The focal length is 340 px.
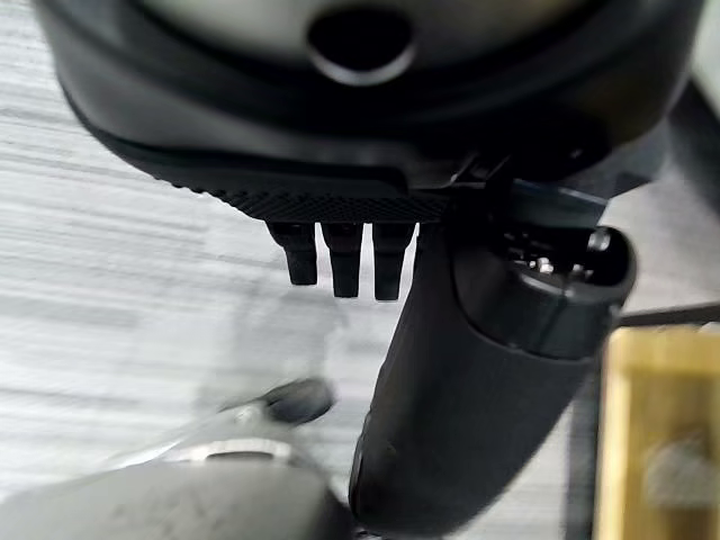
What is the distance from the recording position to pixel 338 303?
1.900 feet

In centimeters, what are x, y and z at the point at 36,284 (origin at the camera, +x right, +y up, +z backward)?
(-49.5, 0.0, -49.0)

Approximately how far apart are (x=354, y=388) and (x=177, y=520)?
45.8cm

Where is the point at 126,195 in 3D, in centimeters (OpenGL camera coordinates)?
(-38.8, 13.8, -52.7)

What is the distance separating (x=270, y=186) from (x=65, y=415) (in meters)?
0.631

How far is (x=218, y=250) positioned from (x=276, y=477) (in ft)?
1.535

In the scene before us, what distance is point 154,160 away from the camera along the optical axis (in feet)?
0.194

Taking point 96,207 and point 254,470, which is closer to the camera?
point 254,470

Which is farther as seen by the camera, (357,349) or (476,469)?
(357,349)

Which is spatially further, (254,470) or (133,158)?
(254,470)

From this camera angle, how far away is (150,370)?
0.512 m

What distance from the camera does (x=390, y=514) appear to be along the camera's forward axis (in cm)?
9.3

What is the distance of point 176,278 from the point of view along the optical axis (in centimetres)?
53.1

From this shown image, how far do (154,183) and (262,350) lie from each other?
1.026 feet

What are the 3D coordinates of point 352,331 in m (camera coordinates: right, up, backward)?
(-0.041, -0.081, -0.580)

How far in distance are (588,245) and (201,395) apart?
581mm

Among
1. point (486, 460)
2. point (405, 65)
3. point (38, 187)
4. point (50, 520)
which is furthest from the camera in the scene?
point (38, 187)

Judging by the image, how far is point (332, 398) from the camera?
0.563m

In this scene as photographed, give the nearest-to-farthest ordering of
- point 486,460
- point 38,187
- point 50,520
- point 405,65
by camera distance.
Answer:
1. point 405,65
2. point 486,460
3. point 50,520
4. point 38,187

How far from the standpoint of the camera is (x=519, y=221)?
0.205ft

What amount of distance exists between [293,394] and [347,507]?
1.319 feet

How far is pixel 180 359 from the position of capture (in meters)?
0.522

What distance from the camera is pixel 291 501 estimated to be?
0.467ft
